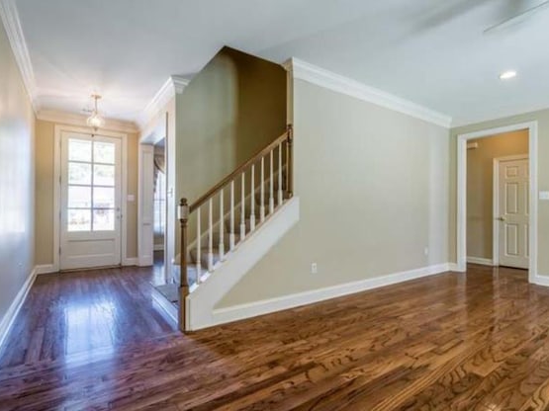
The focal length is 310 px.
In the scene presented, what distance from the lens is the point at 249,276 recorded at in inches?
126

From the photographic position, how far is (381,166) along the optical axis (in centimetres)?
451

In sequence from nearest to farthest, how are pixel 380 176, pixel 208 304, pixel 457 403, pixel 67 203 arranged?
pixel 457 403 → pixel 208 304 → pixel 380 176 → pixel 67 203

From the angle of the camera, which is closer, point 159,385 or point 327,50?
point 159,385

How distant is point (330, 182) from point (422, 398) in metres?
2.54

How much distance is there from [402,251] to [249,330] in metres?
2.92

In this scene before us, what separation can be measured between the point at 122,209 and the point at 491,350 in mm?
5819

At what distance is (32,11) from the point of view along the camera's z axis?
8.43 ft

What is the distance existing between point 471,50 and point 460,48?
0.46ft

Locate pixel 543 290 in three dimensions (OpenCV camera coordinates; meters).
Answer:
(3.66, 1.16, 4.19)

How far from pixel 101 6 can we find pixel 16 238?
2.53m

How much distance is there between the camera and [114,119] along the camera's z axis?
222 inches

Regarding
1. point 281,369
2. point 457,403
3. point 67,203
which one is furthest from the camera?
point 67,203

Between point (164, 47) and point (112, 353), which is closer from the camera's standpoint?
point (112, 353)

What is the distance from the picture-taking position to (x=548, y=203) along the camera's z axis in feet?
14.9

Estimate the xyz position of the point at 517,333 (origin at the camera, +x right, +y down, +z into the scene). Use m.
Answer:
(2.18, 1.14, 2.76)

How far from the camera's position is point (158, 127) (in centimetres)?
472

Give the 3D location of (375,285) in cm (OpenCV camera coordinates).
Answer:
(141, 111, 434)

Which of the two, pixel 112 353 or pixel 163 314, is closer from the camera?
pixel 112 353

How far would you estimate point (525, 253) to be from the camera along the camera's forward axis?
5.77 metres

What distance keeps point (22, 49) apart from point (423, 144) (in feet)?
17.8

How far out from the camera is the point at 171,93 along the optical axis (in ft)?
13.1

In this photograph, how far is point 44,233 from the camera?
206 inches
